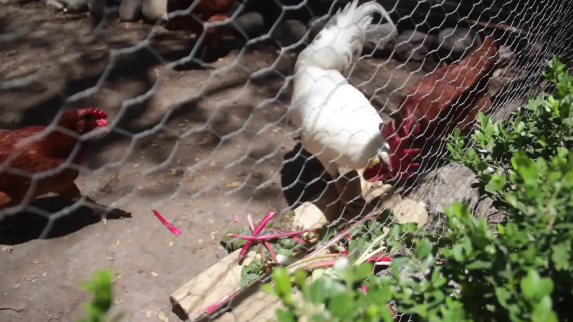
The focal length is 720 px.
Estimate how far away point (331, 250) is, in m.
1.440
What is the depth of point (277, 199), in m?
1.739
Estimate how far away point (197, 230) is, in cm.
163.8
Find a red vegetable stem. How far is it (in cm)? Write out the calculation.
Location: (270, 236)
Endpoints: (228, 236), (315, 230)
Size in pixels = sqrt((315 - 228)^2 + (236 - 230)^2) = 87 px
Physical size ≈ 17.9 cm
Distance = focal length * physical size / size in pixels = 720 * 17.9 / 87 = 148.1 cm
